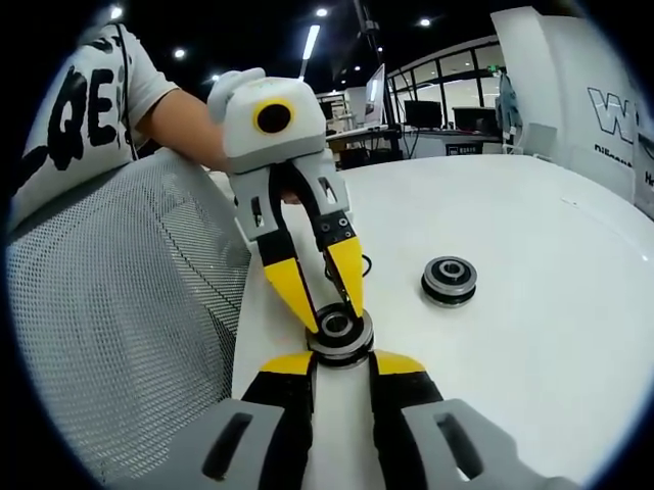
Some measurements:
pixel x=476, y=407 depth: 2.8 inches.
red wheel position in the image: Red wheel not found.
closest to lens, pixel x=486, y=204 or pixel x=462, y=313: Pixel x=462, y=313.
